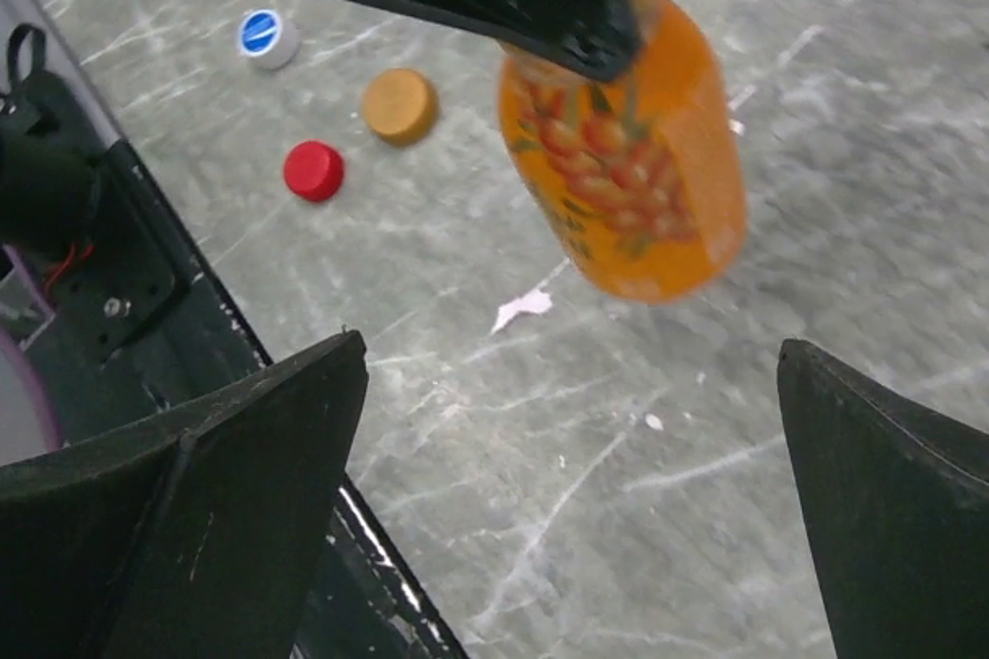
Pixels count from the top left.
(1) Should the operator aim the camera further right or left to frame the cap @ (311, 161) in the middle?
Solution: left
(2) If a portrait-mode effect kept the foreground crisp and blurred the background, which of the orange bottle @ (623, 145) or the cap @ (311, 161) would end up sharper?
Solution: the orange bottle
(3) After rotating the frame by 180°, which direction from the cap @ (311, 161), right or left, would you look to find the orange bottle @ (623, 145)?
Solution: left
(4) If depth is the z coordinate along the optical axis, pointing away from the lens, is the depth of the orange bottle @ (623, 145) lower than that of the cap @ (311, 161)?
Solution: yes
